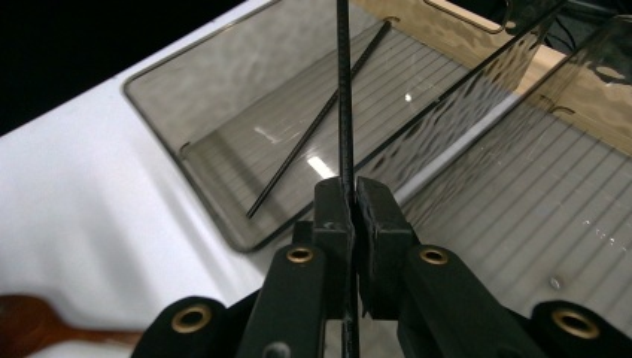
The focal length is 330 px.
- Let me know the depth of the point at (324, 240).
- Around 2.9 in.
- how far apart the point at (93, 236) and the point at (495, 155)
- Around 12.2 in, point to point.
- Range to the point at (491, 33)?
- That's 10.4 in.
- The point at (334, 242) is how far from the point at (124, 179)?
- About 10.2 in, straight-line.
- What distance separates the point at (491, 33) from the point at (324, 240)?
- Around 10.7 in.
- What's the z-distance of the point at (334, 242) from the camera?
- About 2.9 in from the camera.
